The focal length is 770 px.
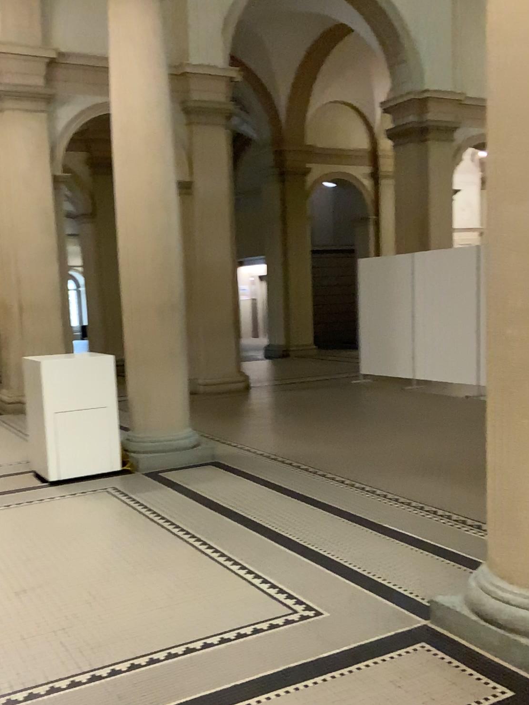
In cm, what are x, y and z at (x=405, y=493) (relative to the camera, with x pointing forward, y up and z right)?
(493, -91, 91)

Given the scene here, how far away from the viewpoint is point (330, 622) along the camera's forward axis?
3277 millimetres

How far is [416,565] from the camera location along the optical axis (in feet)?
12.8

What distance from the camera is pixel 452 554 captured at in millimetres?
4006

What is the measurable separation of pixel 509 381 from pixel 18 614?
2.41 metres

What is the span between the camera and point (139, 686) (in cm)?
279

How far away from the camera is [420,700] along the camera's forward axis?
2.61 metres

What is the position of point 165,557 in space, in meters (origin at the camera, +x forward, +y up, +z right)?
(4.18, -1.13, -0.55)

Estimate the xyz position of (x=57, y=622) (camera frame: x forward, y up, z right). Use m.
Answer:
(3.38, -1.22, -0.93)

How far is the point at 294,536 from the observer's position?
4.43 m

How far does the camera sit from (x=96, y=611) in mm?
3487

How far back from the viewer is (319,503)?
195 inches

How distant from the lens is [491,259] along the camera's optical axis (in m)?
2.87
